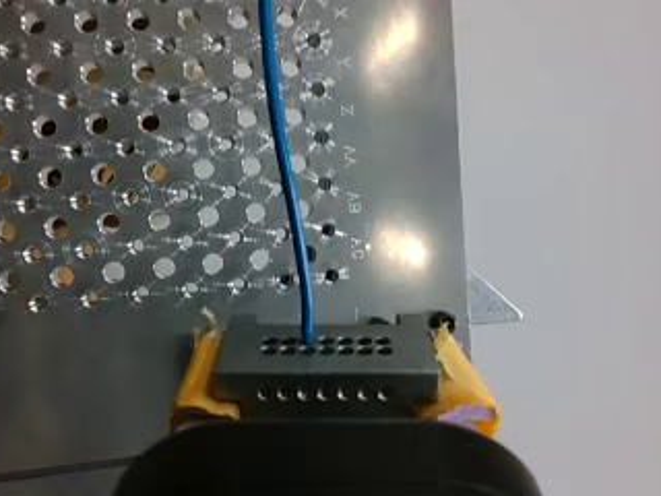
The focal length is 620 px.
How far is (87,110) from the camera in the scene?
0.816 feet

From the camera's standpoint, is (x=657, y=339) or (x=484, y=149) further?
(x=657, y=339)

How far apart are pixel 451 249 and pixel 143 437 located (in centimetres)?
15.5

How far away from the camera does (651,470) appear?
31.9cm

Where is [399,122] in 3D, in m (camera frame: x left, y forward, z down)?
(-0.030, 0.272, -0.054)

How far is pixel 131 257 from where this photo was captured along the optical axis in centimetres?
25.4

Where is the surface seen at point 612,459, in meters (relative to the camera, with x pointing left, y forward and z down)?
(-0.142, 0.315, 0.107)

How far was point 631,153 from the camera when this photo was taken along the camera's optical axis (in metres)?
0.304

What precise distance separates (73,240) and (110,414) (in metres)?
0.073

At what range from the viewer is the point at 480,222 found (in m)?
0.297

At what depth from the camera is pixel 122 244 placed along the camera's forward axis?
0.253m

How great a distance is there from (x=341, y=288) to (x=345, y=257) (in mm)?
14

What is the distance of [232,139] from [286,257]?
0.054 meters

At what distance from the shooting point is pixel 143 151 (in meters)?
0.253

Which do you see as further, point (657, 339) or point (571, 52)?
point (657, 339)

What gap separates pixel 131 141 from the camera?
9.94 inches

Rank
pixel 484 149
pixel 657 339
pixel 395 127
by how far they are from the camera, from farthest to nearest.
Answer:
pixel 657 339 > pixel 484 149 > pixel 395 127

